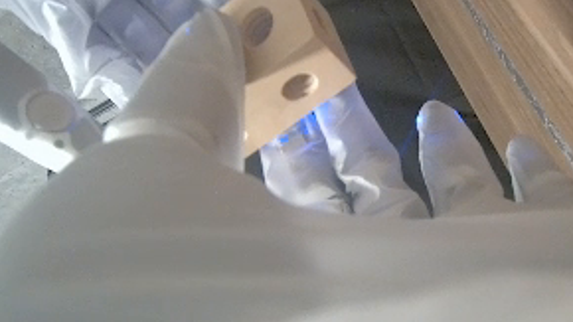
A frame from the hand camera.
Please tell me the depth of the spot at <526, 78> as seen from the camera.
29.5 centimetres
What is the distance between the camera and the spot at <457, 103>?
61.8 centimetres
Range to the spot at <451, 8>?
44.4 centimetres
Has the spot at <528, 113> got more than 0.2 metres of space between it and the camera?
Yes
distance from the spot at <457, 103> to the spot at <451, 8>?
20.4 centimetres
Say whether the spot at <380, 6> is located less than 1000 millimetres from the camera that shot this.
Yes
